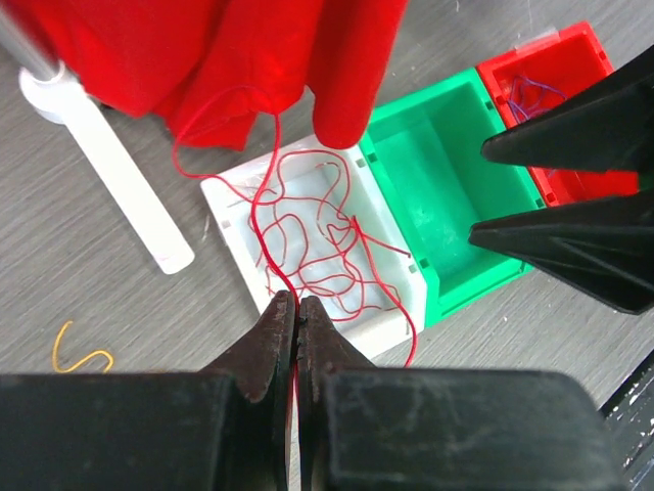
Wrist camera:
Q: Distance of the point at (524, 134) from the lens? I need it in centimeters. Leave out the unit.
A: 23.0
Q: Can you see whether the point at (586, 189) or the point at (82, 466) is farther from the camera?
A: point at (586, 189)
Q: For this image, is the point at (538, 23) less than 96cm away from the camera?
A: yes
